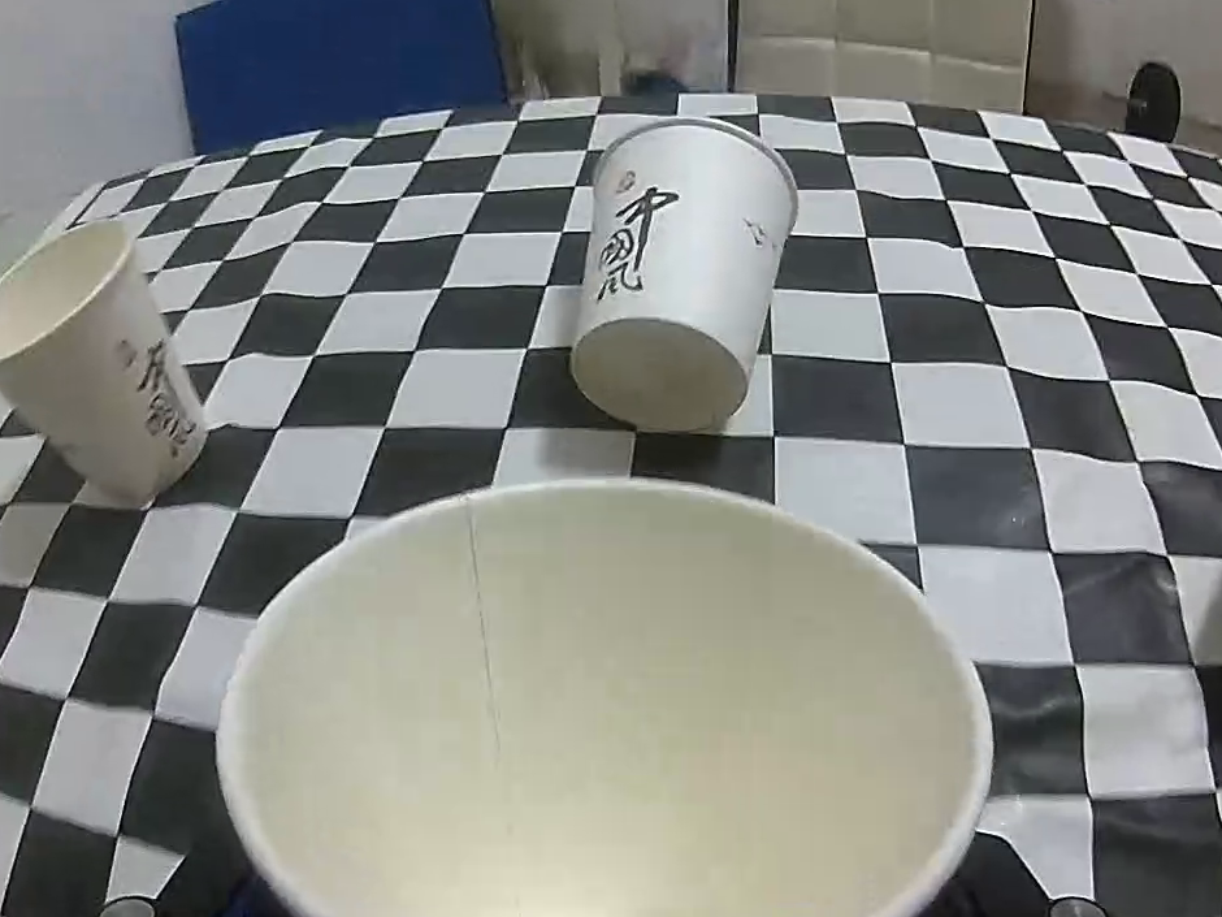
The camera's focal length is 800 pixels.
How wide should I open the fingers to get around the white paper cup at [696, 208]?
5.7 centimetres
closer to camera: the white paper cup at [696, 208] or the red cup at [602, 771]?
The red cup
